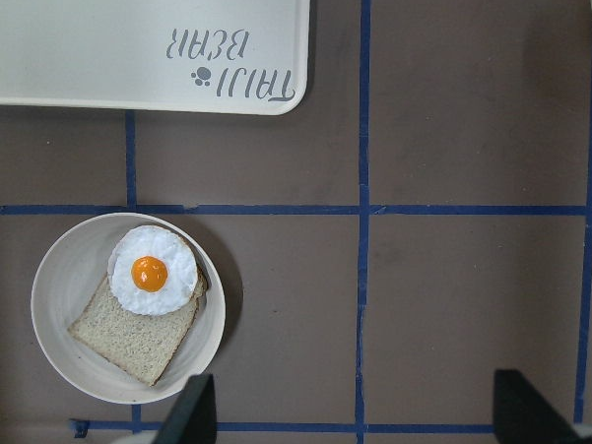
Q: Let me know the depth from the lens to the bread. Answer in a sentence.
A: Its depth is about 47 cm.
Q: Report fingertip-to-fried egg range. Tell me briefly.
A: approx 34 cm
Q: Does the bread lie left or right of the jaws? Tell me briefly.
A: Should be left.
